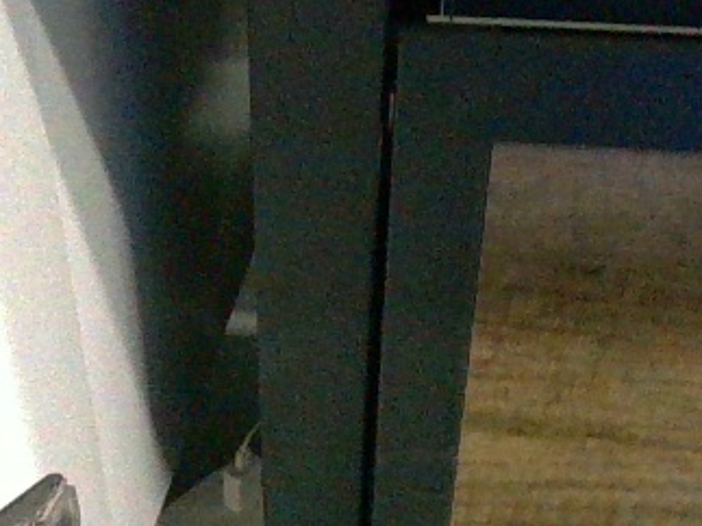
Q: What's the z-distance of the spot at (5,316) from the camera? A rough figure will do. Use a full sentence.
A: The depth of the spot at (5,316) is 24 centimetres.
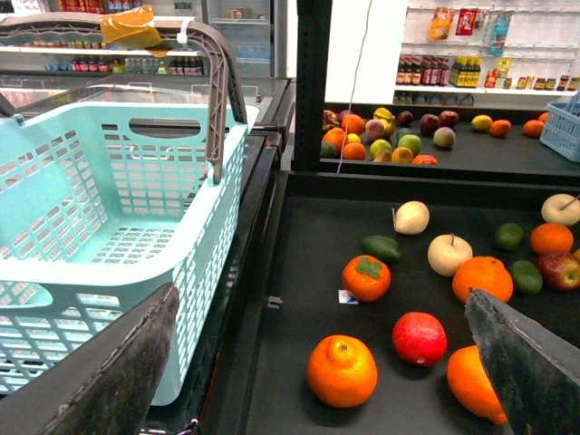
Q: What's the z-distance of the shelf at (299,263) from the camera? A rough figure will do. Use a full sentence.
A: The depth of the shelf at (299,263) is 76 centimetres.
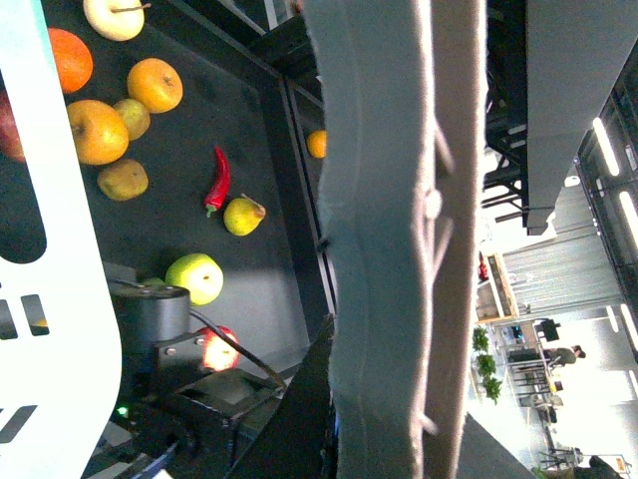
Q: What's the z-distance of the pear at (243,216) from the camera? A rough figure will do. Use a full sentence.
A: The depth of the pear at (243,216) is 73 centimetres.
